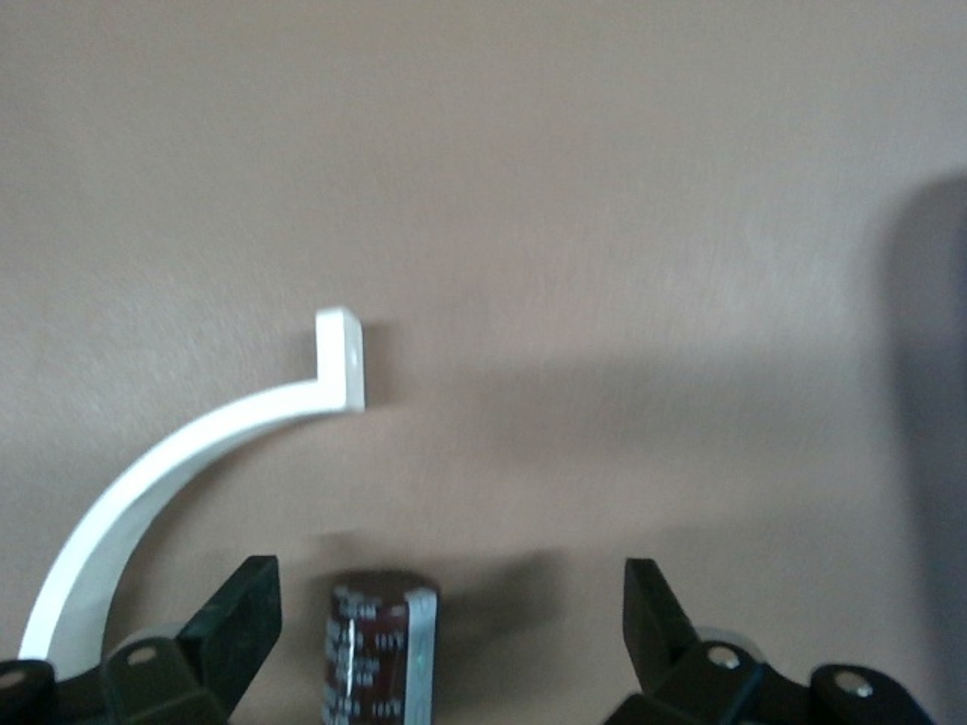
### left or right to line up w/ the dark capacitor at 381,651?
left

